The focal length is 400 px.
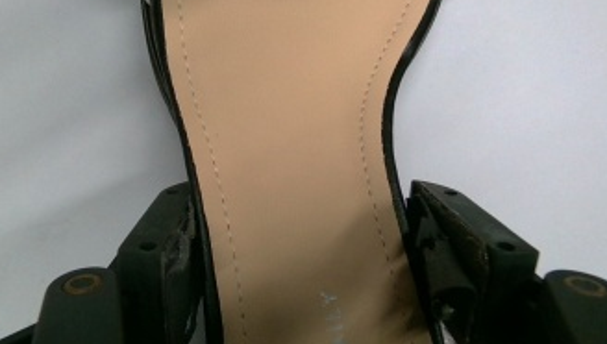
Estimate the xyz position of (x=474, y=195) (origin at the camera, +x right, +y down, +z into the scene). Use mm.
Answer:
(58, 8, 140)

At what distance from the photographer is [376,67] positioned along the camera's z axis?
10.2 cm

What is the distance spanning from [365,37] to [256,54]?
0.028 m

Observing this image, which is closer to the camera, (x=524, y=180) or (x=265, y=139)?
(x=265, y=139)

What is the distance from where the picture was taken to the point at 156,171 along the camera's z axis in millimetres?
112

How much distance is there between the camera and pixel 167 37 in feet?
0.279

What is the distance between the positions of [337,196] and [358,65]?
0.110 ft

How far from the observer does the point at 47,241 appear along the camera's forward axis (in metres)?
0.104

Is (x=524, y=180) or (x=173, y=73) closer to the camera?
(x=173, y=73)

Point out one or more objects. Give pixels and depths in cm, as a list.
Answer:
- tan insole (289, 110): 9.3 cm

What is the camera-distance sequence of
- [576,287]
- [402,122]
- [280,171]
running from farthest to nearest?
[402,122], [280,171], [576,287]

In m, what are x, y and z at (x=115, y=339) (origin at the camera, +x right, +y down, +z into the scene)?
(-0.026, 0.023, 0.053)

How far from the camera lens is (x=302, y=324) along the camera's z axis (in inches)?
3.15

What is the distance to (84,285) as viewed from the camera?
0.203ft

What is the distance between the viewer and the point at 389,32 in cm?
10.4

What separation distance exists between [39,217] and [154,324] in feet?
0.201

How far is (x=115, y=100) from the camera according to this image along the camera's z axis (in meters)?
0.110

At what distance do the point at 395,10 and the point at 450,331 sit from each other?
0.077 meters
